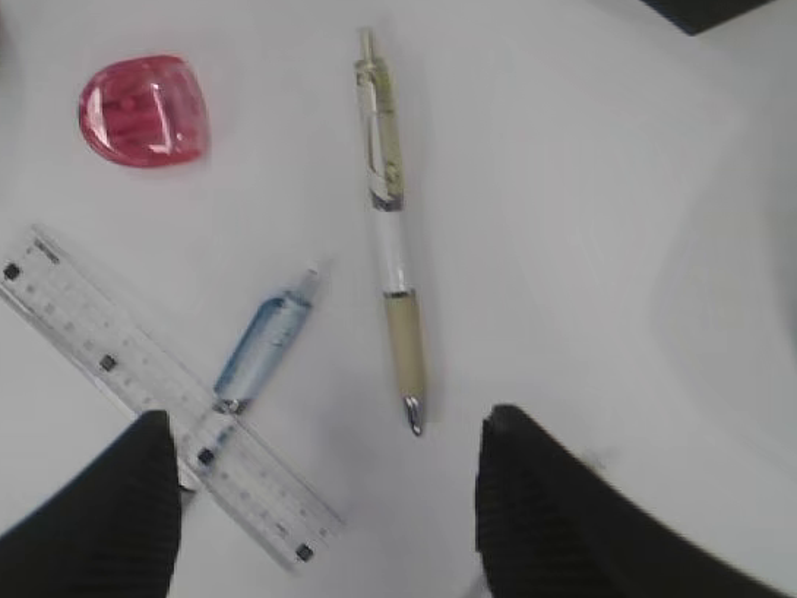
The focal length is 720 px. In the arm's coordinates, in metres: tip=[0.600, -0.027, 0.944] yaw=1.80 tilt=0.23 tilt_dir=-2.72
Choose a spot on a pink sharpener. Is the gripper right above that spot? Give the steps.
Pink sharpener: pixel (146, 111)
Spot straight below the gripper: (335, 264)
Gap right in the picture ~ -0.066 m
Gap up in the picture ~ 0.055 m
Picture right, in the arm's axes = (cos(yaw), sin(yaw)) = (cos(1.80), sin(1.80)) = (-0.227, 0.974)
Picture up, in the arm's axes = (-sin(yaw), cos(yaw)) = (-0.974, -0.227)
Move = gap right * picture right + gap up * picture up = -0.066 * (-0.227, 0.974) + 0.055 * (-0.974, -0.227) = (-0.039, -0.077) m
Goal = tip + move = (0.600, -0.027) + (-0.039, -0.077) = (0.561, -0.104) m
Distance to move = sqrt((-0.039)**2 + (-0.077)**2) = 0.086 m
Lined up (within 0.02 m)? 0.086 >= 0.02, so no
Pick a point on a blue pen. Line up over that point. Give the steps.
Blue pen: pixel (271, 348)
Spot straight below the gripper: (335, 264)
Gap right in the picture ~ -0.025 m
Gap up in the picture ~ -0.031 m
Picture right, in the arm's axes = (cos(yaw), sin(yaw)) = (cos(1.80), sin(1.80)) = (-0.227, 0.974)
Picture up, in the arm's axes = (-sin(yaw), cos(yaw)) = (-0.974, -0.227)
Move = gap right * picture right + gap up * picture up = -0.025 * (-0.227, 0.974) + (-0.031) * (-0.974, -0.227) = (0.036, -0.017) m
Goal = tip + move = (0.600, -0.027) + (0.036, -0.017) = (0.636, -0.044) m
Distance to move = sqrt(0.036**2 + (-0.017)**2) = 0.040 m
Lined up already (within 0.02 m)? 0.040 >= 0.02, so no
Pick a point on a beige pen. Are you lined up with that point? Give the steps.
Beige pen: pixel (391, 234)
Spot straight below the gripper: (335, 264)
Gap right in the picture ~ 0.020 m
Gap up in the picture ~ 0.012 m
Picture right, in the arm's axes = (cos(yaw), sin(yaw)) = (cos(1.80), sin(1.80)) = (-0.227, 0.974)
Picture up, in the arm's axes = (-sin(yaw), cos(yaw)) = (-0.974, -0.227)
Move = gap right * picture right + gap up * picture up = 0.020 * (-0.227, 0.974) + 0.012 * (-0.974, -0.227) = (-0.016, 0.017) m
Goal = tip + move = (0.600, -0.027) + (-0.016, 0.017) = (0.584, -0.010) m
Distance to move = sqrt((-0.016)**2 + 0.017**2) = 0.023 m
Lined up (within 0.02 m)? 0.023 >= 0.02, so no
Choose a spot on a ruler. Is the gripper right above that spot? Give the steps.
Ruler: pixel (160, 392)
Spot straight below the gripper: (335, 264)
Gap right in the picture ~ -0.068 m
Gap up in the picture ~ -0.051 m
Picture right, in the arm's axes = (cos(yaw), sin(yaw)) = (cos(1.80), sin(1.80)) = (-0.227, 0.974)
Picture up, in the arm's axes = (-sin(yaw), cos(yaw)) = (-0.974, -0.227)
Move = gap right * picture right + gap up * picture up = -0.068 * (-0.227, 0.974) + (-0.051) * (-0.974, -0.227) = (0.065, -0.055) m
Goal = tip + move = (0.600, -0.027) + (0.065, -0.055) = (0.665, -0.082) m
Distance to move = sqrt(0.065**2 + (-0.055)**2) = 0.085 m
Lined up (within 0.02 m)? 0.085 >= 0.02, so no
